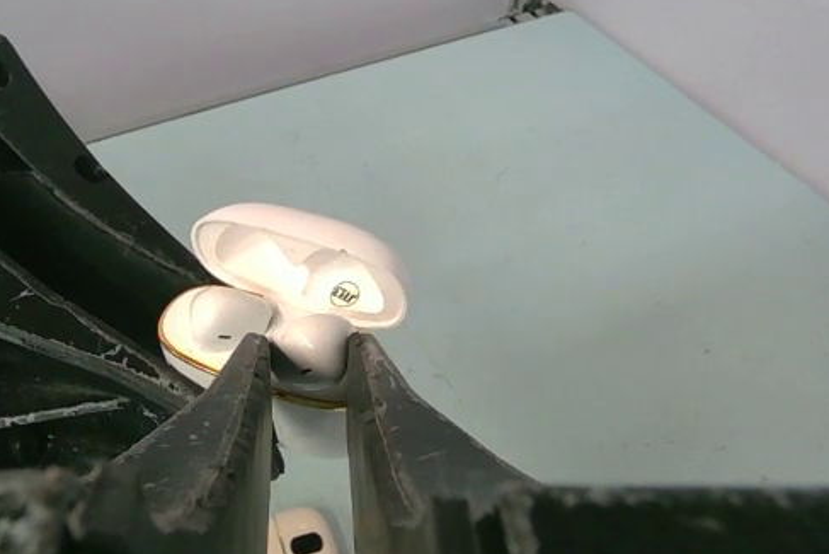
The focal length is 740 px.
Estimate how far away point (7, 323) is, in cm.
15.9
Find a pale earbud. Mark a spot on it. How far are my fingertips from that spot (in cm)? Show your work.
Where the fingertips would meet: at (309, 352), depth: about 14.9 cm
Pale earbud: at (308, 340), depth: about 14.5 cm
Forward = object depth - fingertip depth = 14.5 - 14.9 = -0.4 cm
Right of the fingertips: about 0.0 cm
Down from the fingertips: about -0.3 cm
Distance = sqrt(forward^2 + right^2 + down^2) = sqrt((-0.4)^2 + 0.0^2 + (-0.3)^2) = 0.5 cm
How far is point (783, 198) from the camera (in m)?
0.629
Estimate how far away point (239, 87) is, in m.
0.832
